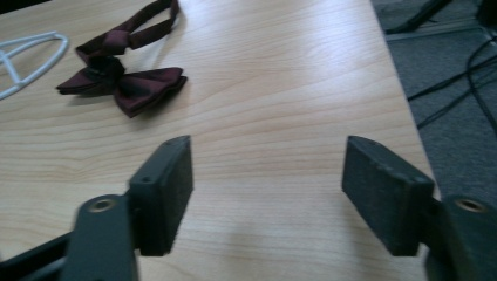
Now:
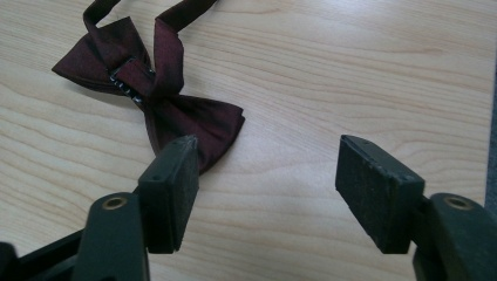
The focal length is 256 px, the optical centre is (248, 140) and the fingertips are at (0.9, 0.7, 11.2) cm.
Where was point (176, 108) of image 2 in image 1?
[132, 77]
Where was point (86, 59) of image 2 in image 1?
[79, 77]
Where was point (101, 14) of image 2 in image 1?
[92, 50]
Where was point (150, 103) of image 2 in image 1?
[116, 81]
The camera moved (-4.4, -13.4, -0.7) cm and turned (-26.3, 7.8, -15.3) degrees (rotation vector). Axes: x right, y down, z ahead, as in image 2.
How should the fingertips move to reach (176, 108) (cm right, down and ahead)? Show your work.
In image 1: (132, 77)
Lens distortion: small
With the camera's turn undone = (132, 77) rotated by (26.3, -7.8, 15.3) degrees = (90, -141)
Shift in y = -141 - 108 = -249 px
Pixels from centre = -141 - 140 = -281 px
Depth = (focal length * move down - pixels from centre * move ahead) / shift = (256 * (-13.4) - (-281) * (-0.7)) / (-249) = (-3430.4 - 196.7) / (-249) = -3627.1 / (-249) = 14.6 cm
Right of the camera = (x - centre x) * depth / focal length = (176 - 248) * 14.6 / 256 = -4.1 cm
Down from the camera = (y - centre y) * depth / focal length = (108 - 140) * 14.6 / 256 = -1.8 cm
From the fingertips = (right, down, depth) - fingertips = (-4.1, -1.8, 14.6) - (0.9, 0.7, 11.2) = (-5.0, -2.5, 3.4) cm
Would closing now pinch that exact spot? no
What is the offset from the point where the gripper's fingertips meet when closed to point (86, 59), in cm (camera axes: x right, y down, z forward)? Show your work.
In image 1: (79, 77)
Lens distortion: small
With the camera's turn undone = (79, 77) rotated by (26.3, -7.8, 15.3) degrees = (3, -176)
Shift in y = -176 - 59 = -235 px
Pixels from centre = -176 - 140 = -316 px
Depth = (focal length * move down - pixels from centre * move ahead) / shift = (256 * (-13.4) - (-316) * (-0.7)) / (-235) = (-3430.4 - 221.2) / (-235) = -3651.6 / (-235) = 15.5 cm
Right of the camera = (x - centre x) * depth / focal length = (86 - 248) * 15.5 / 256 = -9.8 cm
Down from the camera = (y - centre y) * depth / focal length = (59 - 140) * 15.5 / 256 = -4.9 cm
From the fingertips = (right, down, depth) - fingertips = (-9.8, -4.9, 15.5) - (0.9, 0.7, 11.2) = (-10.7, -5.6, 4.3) cm
Would closing now pinch that exact spot? no
